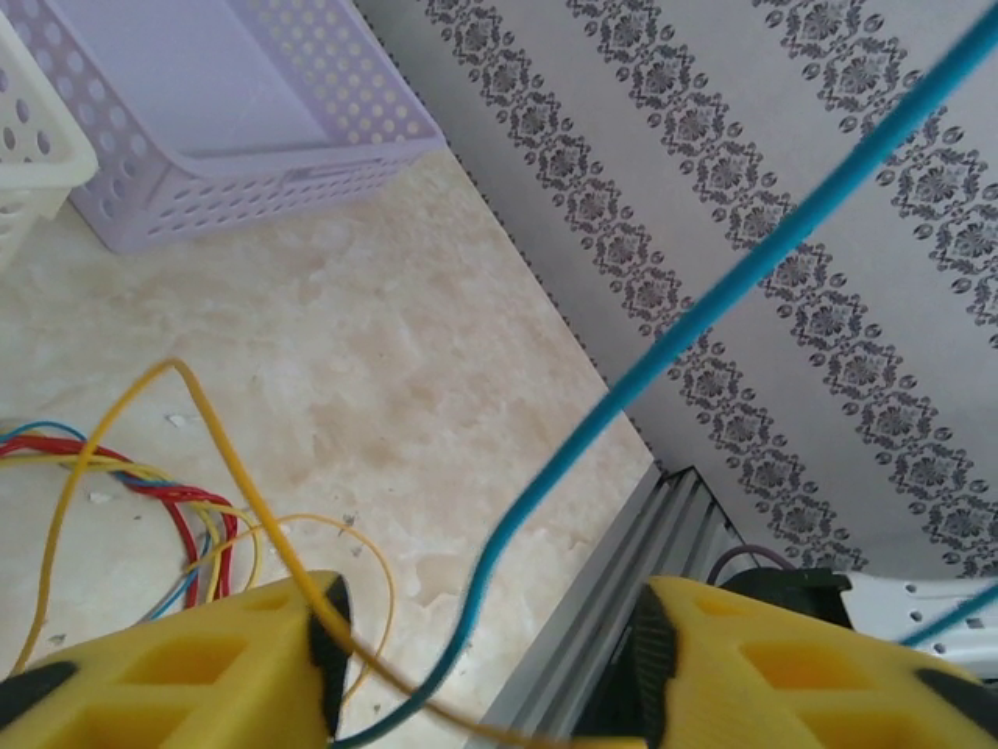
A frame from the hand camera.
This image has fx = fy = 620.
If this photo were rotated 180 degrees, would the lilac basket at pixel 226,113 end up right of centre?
Yes.
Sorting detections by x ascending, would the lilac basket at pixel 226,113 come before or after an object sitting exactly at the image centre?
Before.
